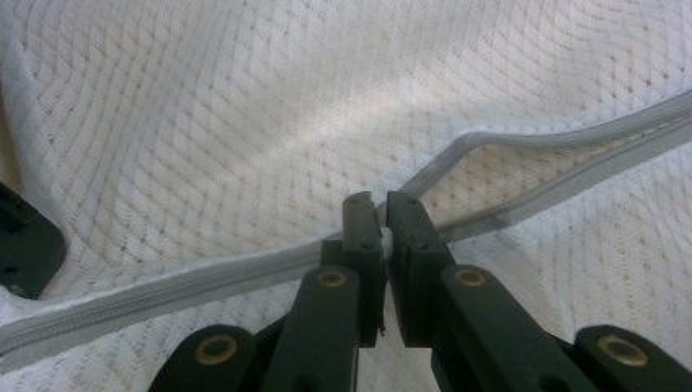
Given 0.3 meters, is the point at (279, 155) nearer the camera than that? Write 1 for yes and 0 for no. -> 1
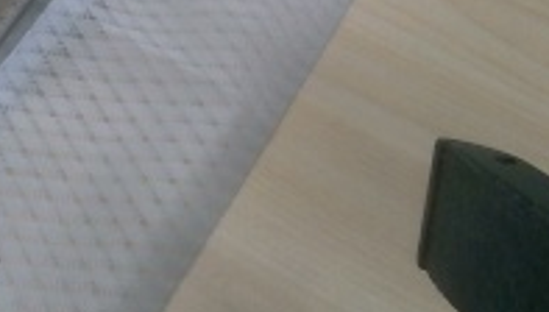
Given 0.32 meters, is the point at (62, 45) nearer the camera than that? Write 1 for yes and 0 for no. -> 1
